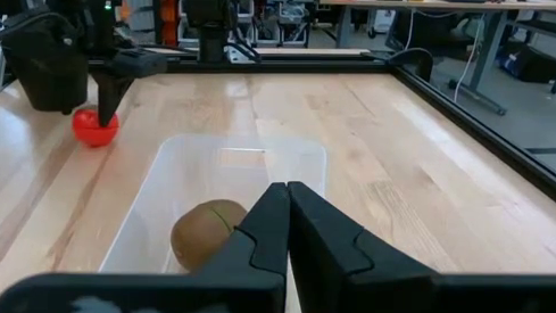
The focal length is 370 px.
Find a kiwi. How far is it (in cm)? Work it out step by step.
Pixel: (207, 231)
Edges: (176, 256), (232, 200)
Apparent span = sqrt((232 - 176)^2 + (256 - 200)^2) = 79 px
True span ≈ 6.2 cm
Distance = focal length * true span / apparent span = 370 * 6.2 / 79 = 29.0 cm
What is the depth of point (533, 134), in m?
2.363
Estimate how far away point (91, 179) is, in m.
0.401
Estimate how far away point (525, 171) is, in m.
0.432
